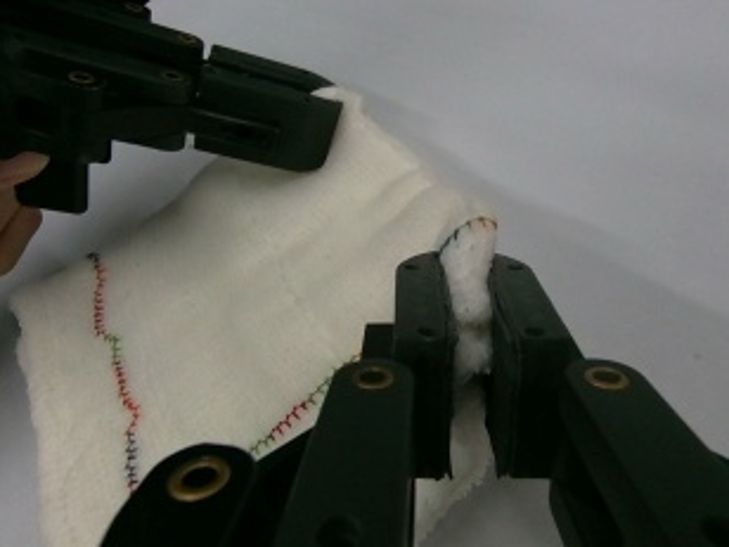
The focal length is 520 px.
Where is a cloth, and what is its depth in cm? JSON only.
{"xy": [192, 335], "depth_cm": 15.6}
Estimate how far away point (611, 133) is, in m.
0.153
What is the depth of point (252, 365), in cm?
13.7
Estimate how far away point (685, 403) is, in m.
0.110
